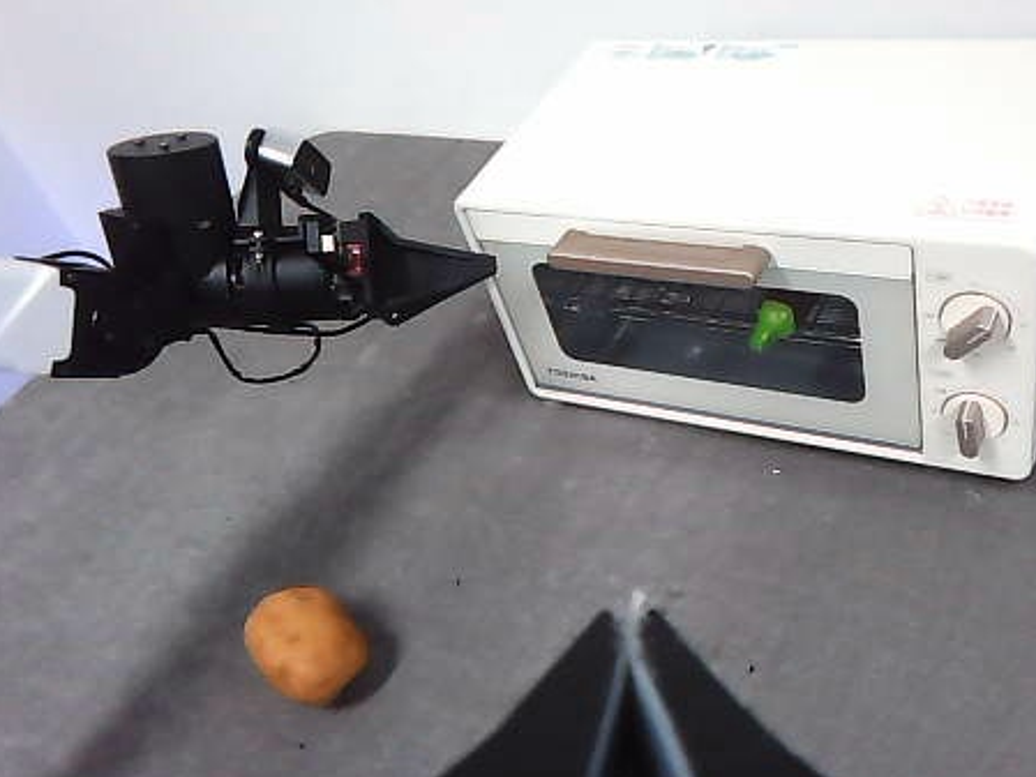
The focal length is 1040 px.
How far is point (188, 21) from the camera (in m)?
1.200
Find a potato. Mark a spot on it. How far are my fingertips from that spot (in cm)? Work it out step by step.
Where the fingertips would meet: pixel (640, 684), depth ≈ 12.3 cm
Potato: pixel (303, 639), depth ≈ 63.4 cm
Forward = object depth - fingertip depth = 63.4 - 12.3 = 51.1 cm
Right of the fingertips ≈ -20.1 cm
Down from the fingertips ≈ 9.5 cm
Distance = √(forward² + right² + down²) = √(51.1² + (-20.1)² + 9.5²) = 55.7 cm
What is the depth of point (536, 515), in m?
0.733
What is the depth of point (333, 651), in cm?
63.5
